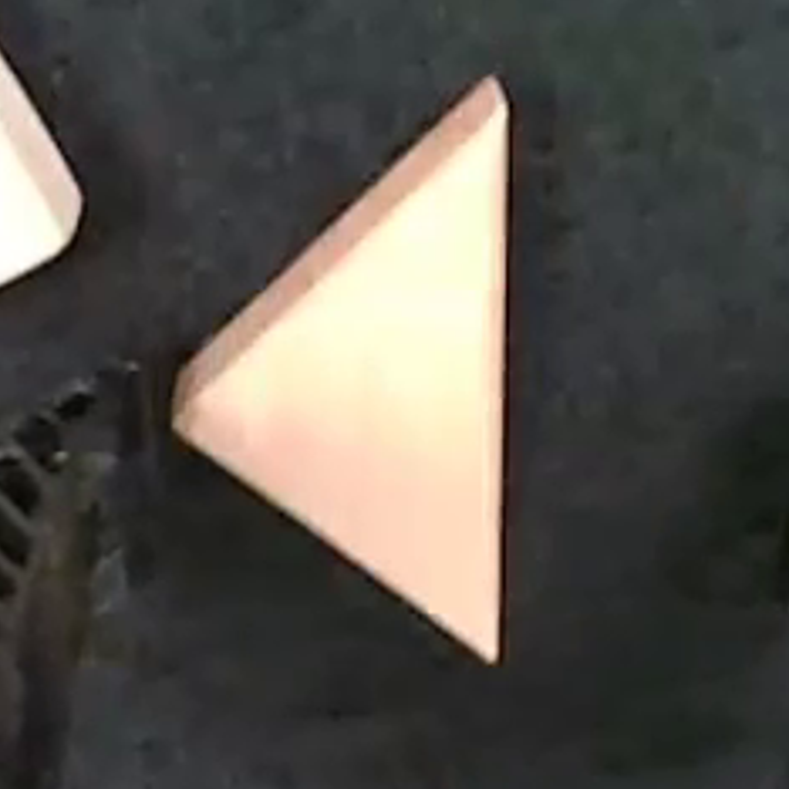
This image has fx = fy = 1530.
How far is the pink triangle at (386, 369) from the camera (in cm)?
12.4
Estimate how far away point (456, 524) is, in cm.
13.0
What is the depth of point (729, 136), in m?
0.122
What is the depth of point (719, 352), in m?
0.131
